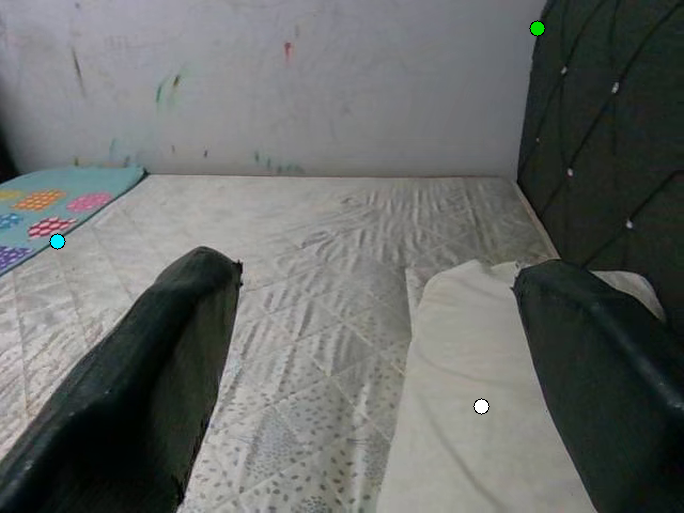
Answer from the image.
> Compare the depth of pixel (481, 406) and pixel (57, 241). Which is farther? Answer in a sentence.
Pixel (57, 241) is further away.
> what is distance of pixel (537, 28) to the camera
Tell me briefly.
Somewhere near 1.039 m.
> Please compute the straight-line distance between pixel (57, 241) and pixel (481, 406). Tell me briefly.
Just about 1.050 m.
